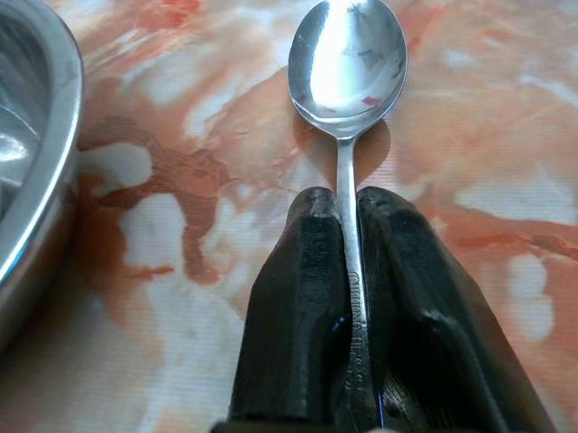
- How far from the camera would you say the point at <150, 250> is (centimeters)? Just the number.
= 10.5
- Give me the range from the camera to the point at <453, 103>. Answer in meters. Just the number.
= 0.125
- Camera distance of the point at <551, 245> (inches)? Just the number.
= 3.7
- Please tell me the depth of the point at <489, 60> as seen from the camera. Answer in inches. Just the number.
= 5.3
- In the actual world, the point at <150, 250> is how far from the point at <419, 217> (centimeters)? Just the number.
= 7.5
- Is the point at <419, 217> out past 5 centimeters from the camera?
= yes
